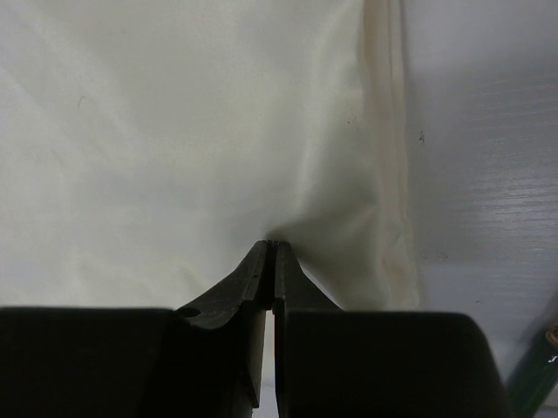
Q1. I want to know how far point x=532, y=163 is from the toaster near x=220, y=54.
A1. Not in view.

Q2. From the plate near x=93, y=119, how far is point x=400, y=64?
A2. Plate not found.

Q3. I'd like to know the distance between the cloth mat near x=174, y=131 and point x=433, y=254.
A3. 4.3 inches.

